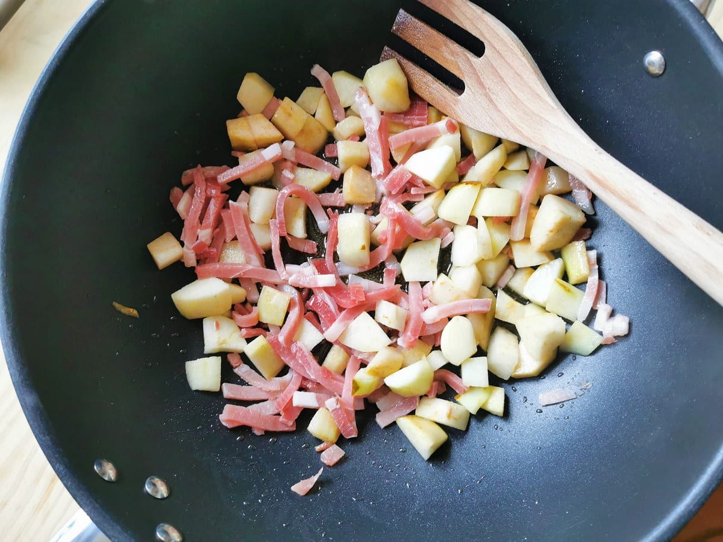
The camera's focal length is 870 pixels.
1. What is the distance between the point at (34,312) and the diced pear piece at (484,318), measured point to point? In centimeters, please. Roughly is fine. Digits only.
16
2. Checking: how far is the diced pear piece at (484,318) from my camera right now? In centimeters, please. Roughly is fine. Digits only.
33
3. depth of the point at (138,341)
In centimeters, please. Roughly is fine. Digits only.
32
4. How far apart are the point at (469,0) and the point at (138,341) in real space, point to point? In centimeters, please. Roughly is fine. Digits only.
17
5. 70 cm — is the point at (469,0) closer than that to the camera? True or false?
True.
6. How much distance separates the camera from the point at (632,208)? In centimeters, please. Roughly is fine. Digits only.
28
